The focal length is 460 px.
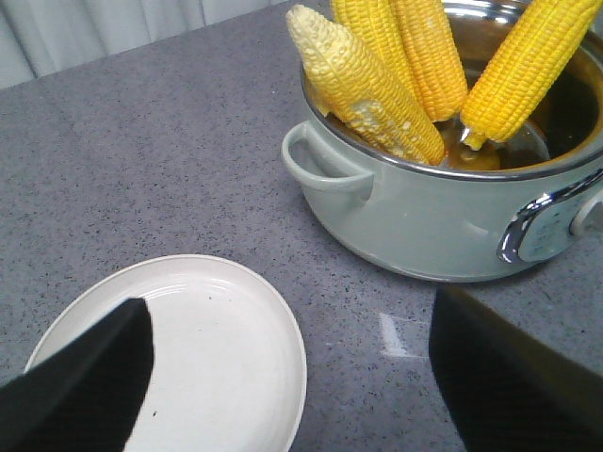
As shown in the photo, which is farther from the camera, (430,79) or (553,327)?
(430,79)

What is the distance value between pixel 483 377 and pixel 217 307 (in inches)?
11.95

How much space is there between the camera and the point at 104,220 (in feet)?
1.489

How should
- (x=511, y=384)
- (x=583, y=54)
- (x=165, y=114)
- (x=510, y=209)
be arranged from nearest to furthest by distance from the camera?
(x=511, y=384) → (x=510, y=209) → (x=583, y=54) → (x=165, y=114)

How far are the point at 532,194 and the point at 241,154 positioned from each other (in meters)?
0.302

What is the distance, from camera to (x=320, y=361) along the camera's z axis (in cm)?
35.2

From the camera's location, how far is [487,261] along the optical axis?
33.2 centimetres

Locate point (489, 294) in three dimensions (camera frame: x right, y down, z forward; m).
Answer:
(0.160, 0.072, 0.379)

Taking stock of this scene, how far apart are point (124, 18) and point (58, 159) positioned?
238 millimetres

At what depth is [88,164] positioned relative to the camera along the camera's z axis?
0.510m

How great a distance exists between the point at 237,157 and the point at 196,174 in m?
0.048

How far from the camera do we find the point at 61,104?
1.911 ft

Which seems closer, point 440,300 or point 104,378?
point 104,378

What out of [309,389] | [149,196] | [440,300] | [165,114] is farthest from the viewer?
[165,114]

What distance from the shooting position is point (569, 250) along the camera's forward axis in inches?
15.81

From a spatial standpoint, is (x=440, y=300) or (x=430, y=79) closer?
(x=440, y=300)

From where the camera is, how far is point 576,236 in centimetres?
33.0

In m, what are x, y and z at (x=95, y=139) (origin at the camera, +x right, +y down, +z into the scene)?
(-0.224, -0.074, 0.536)

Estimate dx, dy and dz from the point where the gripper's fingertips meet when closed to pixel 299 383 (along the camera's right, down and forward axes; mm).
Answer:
(5, 91, 196)

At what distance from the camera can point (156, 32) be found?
0.665 m

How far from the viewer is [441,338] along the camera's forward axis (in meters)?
0.111

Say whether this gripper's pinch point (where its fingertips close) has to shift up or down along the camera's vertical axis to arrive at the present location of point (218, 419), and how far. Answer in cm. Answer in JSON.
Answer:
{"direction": "down", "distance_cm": 11.7}

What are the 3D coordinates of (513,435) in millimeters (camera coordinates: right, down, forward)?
(38, 40, 81)

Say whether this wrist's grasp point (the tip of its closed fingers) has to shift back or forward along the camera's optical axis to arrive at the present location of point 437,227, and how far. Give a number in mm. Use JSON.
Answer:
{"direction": "forward", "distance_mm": 195}

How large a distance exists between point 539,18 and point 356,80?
0.165 meters

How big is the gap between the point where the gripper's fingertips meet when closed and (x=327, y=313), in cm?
26.5

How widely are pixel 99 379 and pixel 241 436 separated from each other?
256 millimetres
